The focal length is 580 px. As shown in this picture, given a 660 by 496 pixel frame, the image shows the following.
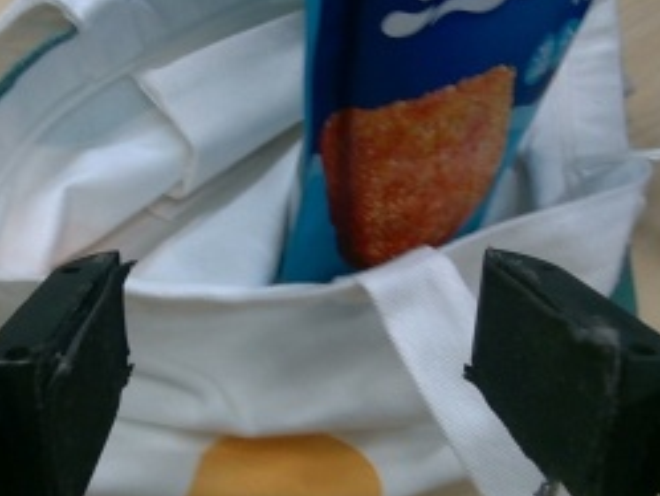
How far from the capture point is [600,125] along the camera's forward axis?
298 millimetres

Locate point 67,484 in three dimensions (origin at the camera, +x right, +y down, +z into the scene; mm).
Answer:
(-33, 30, 68)

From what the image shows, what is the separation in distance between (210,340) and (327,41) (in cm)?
8.6

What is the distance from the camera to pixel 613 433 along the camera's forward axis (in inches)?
2.87

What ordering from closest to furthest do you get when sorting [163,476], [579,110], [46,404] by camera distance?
1. [46,404]
2. [163,476]
3. [579,110]

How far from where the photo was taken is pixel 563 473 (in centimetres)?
8.1

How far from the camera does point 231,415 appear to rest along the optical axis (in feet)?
0.55

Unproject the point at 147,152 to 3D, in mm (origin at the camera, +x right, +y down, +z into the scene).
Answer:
(-73, -38, 223)

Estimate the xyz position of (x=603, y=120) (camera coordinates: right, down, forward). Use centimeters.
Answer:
(13.2, -6.2, 30.0)

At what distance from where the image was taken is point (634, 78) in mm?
408

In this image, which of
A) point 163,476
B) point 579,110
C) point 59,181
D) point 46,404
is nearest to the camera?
point 46,404

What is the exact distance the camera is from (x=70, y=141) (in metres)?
0.21

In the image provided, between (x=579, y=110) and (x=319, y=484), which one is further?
(x=579, y=110)

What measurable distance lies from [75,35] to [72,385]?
177 millimetres

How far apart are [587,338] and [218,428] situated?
0.12 m

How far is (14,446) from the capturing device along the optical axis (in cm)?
6.3

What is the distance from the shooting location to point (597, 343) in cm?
7.4

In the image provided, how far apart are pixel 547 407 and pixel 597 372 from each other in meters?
0.01

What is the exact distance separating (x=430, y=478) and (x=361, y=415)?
0.102 ft

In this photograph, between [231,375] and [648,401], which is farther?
[231,375]

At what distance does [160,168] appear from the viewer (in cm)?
22.4

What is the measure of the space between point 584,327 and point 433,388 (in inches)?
2.72
